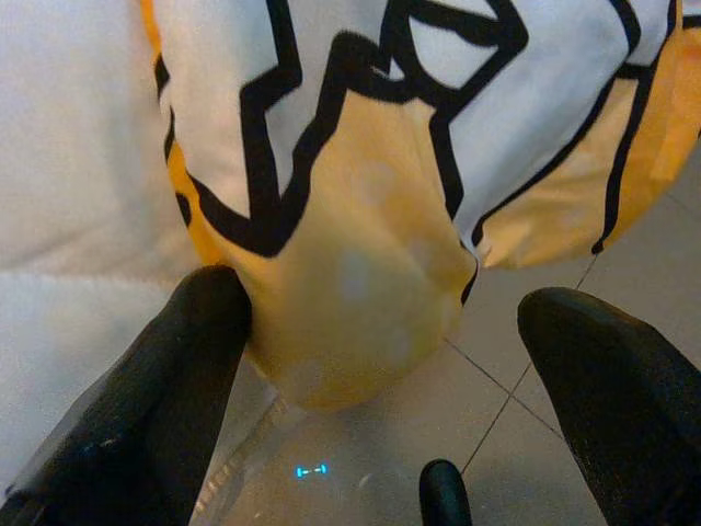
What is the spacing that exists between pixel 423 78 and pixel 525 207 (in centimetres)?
9.3

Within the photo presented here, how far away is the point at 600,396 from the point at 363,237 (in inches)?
1.98

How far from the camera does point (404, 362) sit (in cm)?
11.2

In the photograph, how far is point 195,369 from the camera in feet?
0.234

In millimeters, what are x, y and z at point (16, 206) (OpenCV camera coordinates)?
(-69, -12, 90)

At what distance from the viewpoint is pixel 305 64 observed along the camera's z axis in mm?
81

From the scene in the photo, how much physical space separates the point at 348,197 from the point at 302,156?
1.1 centimetres

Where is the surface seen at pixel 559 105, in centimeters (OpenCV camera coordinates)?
(6.2, -4.8, 13.2)

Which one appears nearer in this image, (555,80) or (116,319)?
(116,319)

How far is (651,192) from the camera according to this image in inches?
7.69

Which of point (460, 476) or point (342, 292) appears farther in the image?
point (460, 476)

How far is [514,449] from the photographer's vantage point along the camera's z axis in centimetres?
65.5

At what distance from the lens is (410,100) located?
0.327 feet

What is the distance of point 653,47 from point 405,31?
10.7 centimetres

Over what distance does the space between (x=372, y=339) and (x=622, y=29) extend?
0.409ft

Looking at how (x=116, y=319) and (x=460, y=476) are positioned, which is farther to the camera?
(x=460, y=476)

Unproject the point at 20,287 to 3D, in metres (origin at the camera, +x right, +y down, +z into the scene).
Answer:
(-0.071, 0.005, 0.094)

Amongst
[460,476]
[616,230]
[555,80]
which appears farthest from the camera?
[460,476]

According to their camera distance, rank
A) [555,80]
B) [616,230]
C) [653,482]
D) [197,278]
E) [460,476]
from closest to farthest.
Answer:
[653,482]
[197,278]
[555,80]
[616,230]
[460,476]

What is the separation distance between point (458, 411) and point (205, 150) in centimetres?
65.0

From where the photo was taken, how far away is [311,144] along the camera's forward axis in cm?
8.0

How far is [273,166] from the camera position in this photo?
0.248ft

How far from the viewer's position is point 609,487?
0.070 meters
